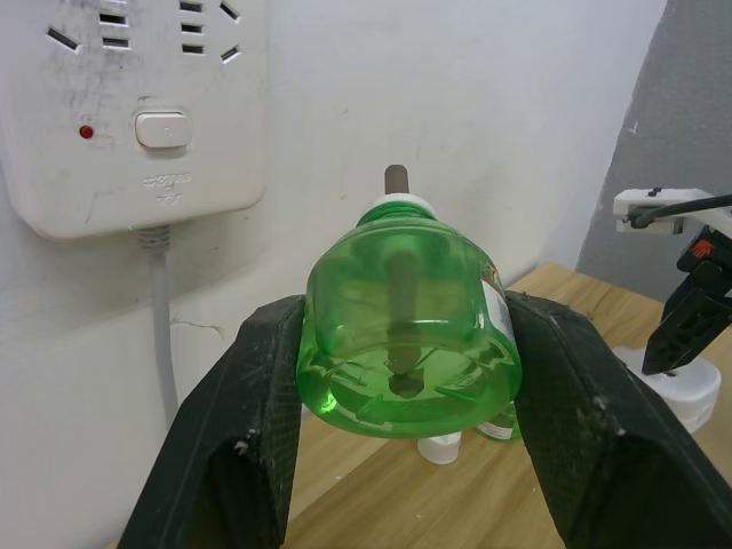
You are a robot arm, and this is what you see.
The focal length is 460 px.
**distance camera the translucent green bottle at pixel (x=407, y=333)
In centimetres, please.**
The translucent green bottle at pixel (x=407, y=333) has a depth from the camera of 7.6 centimetres.

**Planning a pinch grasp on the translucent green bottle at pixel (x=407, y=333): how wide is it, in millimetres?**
The real width of the translucent green bottle at pixel (x=407, y=333) is roughly 39 millimetres.

